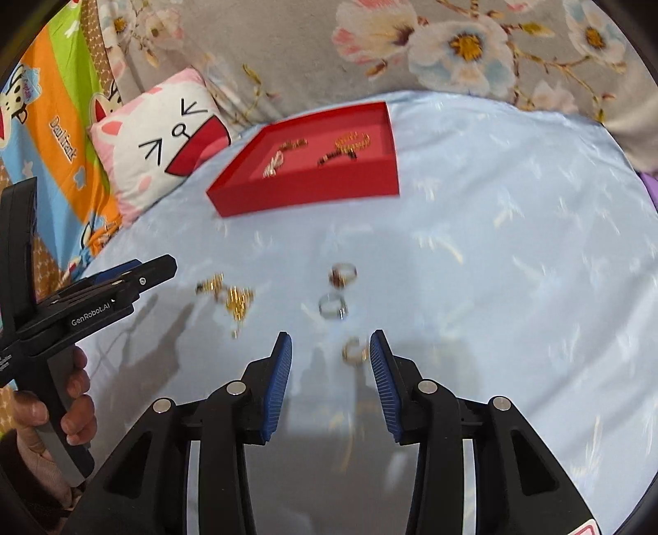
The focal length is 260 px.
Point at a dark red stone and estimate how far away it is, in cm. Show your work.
Pixel: (344, 275)
Edge pixels: (328, 276), (356, 276)
Apparent size = 356 - 328 = 28 px
Physical size ≈ 2.3 cm
Depth = focal length * physical size / apparent size = 260 * 2.3 / 28 = 21.4 cm
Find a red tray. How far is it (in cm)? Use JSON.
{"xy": [313, 194], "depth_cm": 28.0}
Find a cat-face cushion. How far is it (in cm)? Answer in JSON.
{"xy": [161, 140], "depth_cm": 43.0}
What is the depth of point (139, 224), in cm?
44.4
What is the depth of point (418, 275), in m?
0.193
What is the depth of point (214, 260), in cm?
27.1
